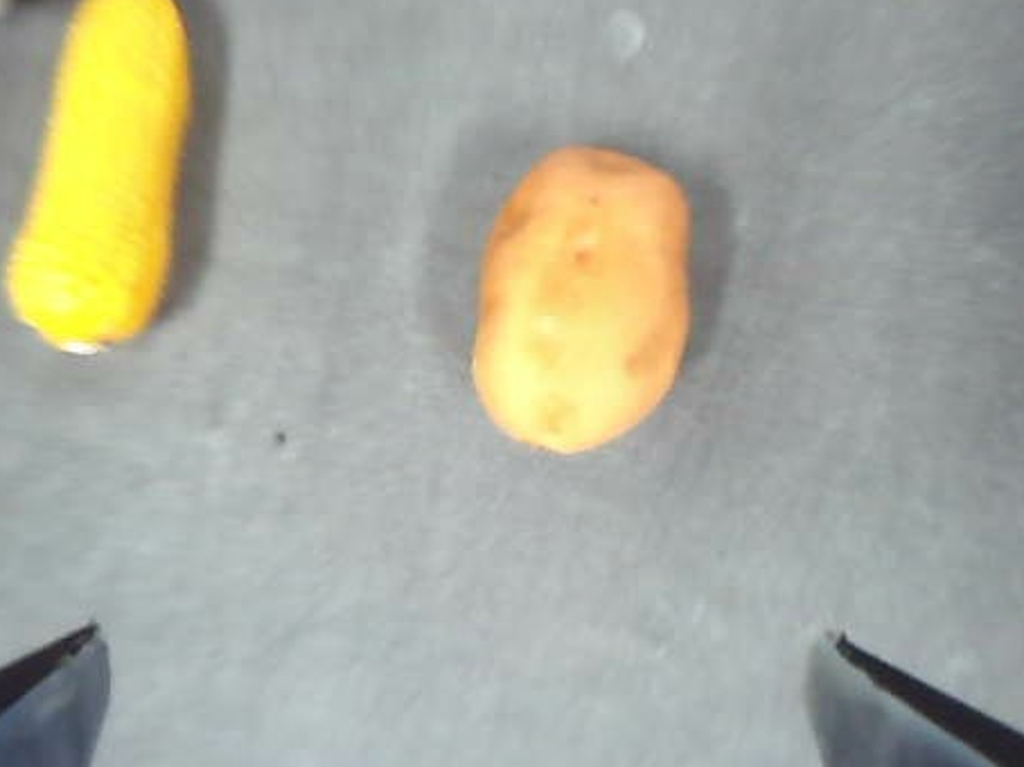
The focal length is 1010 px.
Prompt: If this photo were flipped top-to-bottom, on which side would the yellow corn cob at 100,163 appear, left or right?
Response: left

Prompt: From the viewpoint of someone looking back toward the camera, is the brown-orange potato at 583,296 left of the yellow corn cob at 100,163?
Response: yes

